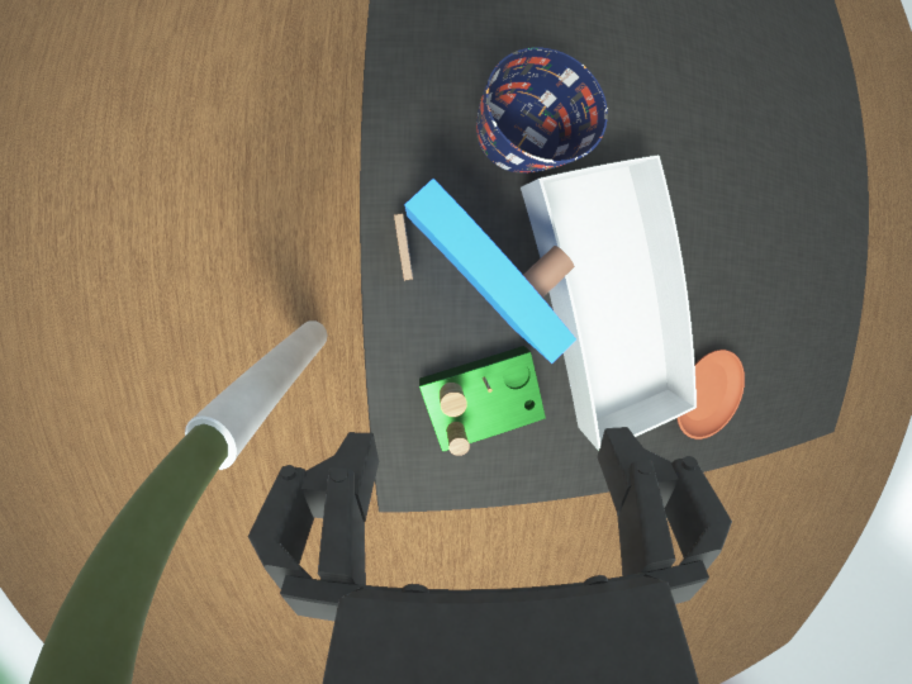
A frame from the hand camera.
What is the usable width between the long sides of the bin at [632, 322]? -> 16 cm
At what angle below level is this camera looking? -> 74°
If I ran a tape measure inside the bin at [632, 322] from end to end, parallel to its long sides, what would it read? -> 34 cm
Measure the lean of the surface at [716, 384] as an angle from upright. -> 90°
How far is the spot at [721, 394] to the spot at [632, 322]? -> 25 cm
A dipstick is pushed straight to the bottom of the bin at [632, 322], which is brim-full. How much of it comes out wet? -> 7 cm
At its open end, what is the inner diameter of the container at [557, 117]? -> 12 cm
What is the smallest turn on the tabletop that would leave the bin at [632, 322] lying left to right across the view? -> 73°
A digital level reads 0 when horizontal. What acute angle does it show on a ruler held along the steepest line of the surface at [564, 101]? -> 84°
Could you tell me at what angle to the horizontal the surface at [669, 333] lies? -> 90°
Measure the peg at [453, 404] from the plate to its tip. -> 3 cm
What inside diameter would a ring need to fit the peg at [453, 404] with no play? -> 3 cm
